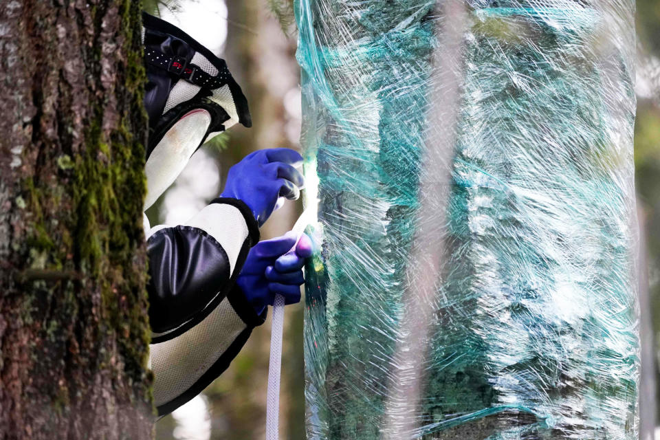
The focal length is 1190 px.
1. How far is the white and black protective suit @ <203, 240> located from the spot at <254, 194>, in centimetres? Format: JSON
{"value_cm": 17.1}
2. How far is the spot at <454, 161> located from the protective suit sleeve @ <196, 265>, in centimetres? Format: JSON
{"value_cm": 47.2}
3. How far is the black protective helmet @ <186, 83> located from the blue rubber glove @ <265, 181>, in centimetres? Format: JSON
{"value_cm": 22.6}
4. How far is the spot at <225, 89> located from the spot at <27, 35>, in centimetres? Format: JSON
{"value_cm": 73.1}
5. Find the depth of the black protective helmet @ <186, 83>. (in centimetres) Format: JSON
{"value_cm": 215.7}
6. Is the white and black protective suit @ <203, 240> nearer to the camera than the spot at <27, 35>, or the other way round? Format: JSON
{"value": "spot at <27, 35>"}
